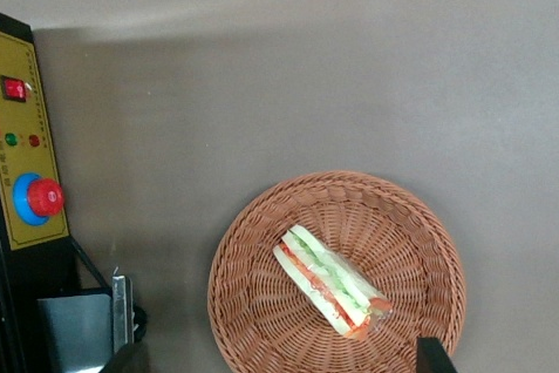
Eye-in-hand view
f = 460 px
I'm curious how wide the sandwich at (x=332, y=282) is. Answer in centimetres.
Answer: 5.6
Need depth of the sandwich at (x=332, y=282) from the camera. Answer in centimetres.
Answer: 48.2
